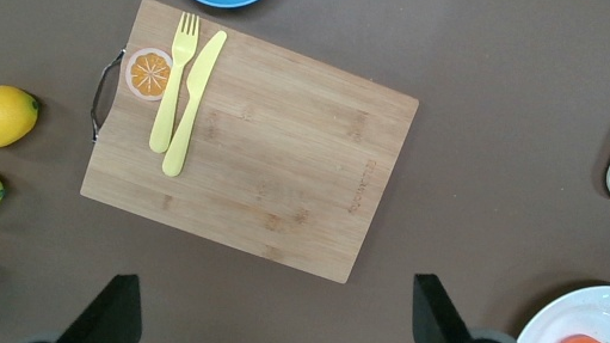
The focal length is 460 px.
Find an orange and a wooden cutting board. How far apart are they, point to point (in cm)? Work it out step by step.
Orange: at (148, 71), depth ≈ 51.3 cm
Wooden cutting board: at (299, 139), depth ≈ 53.0 cm
Offset in the image plane ≈ 18.3 cm
Depth offset = 53.0 - 51.3 = 1.7 cm
Straight-line distance = √(offset in the image plane² + depth offset²) = √(18.3² + 1.7²) = 18.4 cm
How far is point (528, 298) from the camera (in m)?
0.58
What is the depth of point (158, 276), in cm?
55.9
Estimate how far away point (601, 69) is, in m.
0.55
